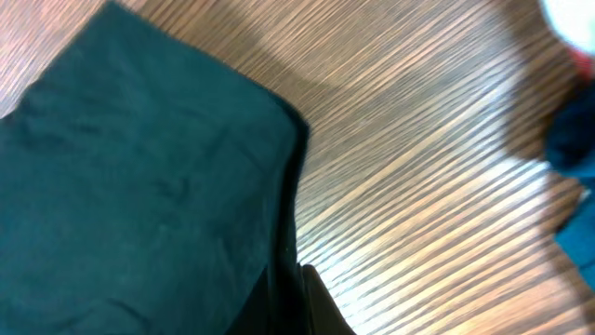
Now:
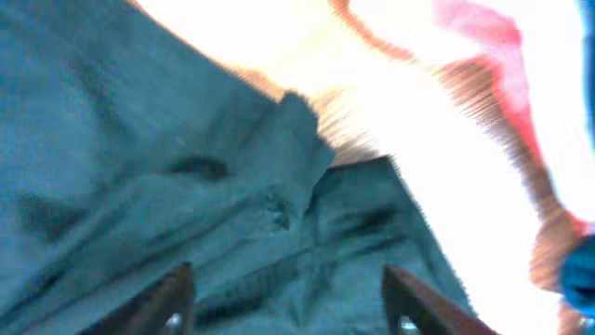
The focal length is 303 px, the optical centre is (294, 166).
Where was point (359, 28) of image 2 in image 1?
out of view
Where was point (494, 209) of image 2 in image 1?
[454, 61]
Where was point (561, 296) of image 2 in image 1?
[546, 164]
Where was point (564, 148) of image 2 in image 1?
out of view
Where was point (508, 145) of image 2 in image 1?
out of view
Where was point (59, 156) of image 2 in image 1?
out of view
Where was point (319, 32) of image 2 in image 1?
out of view
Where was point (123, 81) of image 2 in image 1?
out of view
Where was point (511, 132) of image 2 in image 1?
out of view
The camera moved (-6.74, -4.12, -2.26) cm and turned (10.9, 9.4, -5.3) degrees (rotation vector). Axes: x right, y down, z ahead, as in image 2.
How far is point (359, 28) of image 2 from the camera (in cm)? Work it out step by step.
In image 1: out of view, so can't triangulate
Depth by eye ~ 17.4 cm
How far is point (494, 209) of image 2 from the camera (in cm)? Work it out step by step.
In image 1: (454, 61)
Lens distortion: small
With the camera's turn undone = (454, 61) rotated by (-10.9, -9.4, 5.3) degrees = (395, 138)
Disparity in x = 395 - 494 = -99 px
Pixels from centre = 395 - 294 = 101 px
Depth = (focal length * move right - pixels from centre * move ahead) / disparity = (303 * (-6.74) - 101 * (-2.26)) / (-99) = (-2042.22 - (-228.26)) / (-99) = -1813.96 / (-99) = 18.3 cm
